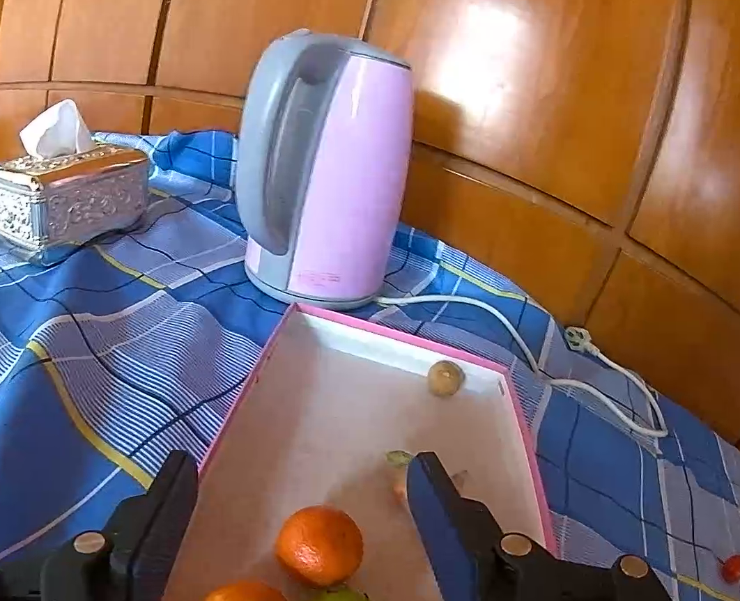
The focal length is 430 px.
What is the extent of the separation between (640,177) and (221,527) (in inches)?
22.34

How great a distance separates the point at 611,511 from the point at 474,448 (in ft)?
0.465

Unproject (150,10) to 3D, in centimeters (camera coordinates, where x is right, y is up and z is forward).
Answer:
(-36.3, 54.5, 56.9)

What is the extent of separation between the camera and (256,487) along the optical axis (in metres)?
0.206

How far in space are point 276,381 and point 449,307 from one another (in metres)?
0.262

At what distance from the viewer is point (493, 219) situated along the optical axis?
0.538 metres

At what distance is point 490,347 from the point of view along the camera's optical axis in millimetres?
402

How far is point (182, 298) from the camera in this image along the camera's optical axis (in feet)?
1.164

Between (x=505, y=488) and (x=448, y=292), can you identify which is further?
(x=448, y=292)

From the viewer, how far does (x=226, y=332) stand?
0.327 meters

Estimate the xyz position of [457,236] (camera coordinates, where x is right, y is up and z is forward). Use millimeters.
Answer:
(118, 86, 563)

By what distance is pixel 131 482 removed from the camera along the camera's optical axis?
0.178m

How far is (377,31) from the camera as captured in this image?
49.7 centimetres

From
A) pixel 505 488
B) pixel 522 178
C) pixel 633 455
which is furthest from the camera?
pixel 522 178

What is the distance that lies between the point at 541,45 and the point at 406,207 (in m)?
0.293

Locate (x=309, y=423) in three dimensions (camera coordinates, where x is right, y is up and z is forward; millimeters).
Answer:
(-38, -79, 265)

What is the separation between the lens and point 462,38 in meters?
0.466

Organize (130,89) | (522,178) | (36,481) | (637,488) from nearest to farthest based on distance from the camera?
(36,481) → (637,488) → (522,178) → (130,89)

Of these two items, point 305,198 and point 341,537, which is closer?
point 341,537

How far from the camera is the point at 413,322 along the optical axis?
0.421 metres

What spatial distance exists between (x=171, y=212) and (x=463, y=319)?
38.5 cm

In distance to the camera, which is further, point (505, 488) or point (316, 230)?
point (316, 230)

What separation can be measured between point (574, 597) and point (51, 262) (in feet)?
1.556
